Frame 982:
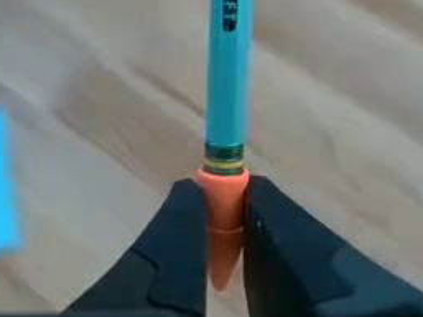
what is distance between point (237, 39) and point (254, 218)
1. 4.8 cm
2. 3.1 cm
2
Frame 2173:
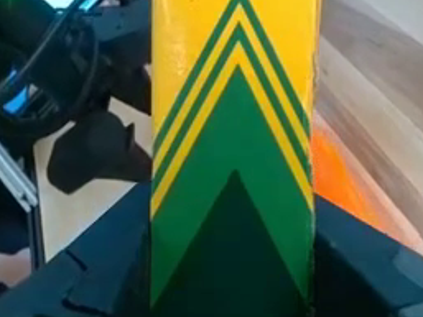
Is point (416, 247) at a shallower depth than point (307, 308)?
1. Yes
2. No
2
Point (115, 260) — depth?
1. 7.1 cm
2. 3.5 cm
1
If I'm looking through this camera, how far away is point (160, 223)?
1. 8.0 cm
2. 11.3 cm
1
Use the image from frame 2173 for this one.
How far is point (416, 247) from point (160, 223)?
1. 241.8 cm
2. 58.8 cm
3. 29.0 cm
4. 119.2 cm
3
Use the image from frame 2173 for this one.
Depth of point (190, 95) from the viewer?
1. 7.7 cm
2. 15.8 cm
1
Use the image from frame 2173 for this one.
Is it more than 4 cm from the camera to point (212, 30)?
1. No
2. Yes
2
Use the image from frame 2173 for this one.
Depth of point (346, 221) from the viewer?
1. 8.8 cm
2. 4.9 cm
1
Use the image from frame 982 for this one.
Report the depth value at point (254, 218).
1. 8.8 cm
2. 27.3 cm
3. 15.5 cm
1
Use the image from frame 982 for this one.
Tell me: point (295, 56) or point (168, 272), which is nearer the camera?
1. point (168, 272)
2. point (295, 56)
1
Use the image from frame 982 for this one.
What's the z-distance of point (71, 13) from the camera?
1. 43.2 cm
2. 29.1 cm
2
